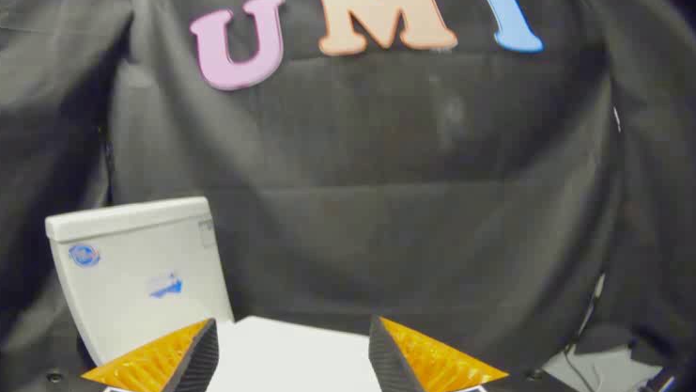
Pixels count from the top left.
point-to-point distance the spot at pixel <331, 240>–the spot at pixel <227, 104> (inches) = 20.2
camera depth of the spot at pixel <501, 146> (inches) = 29.3
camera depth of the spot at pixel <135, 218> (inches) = 17.5
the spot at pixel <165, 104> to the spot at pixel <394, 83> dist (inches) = 26.5
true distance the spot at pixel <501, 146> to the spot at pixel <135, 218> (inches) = 33.8
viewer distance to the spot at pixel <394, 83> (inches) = 28.7
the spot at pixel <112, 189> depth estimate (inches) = 29.6
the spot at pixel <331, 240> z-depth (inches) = 30.8
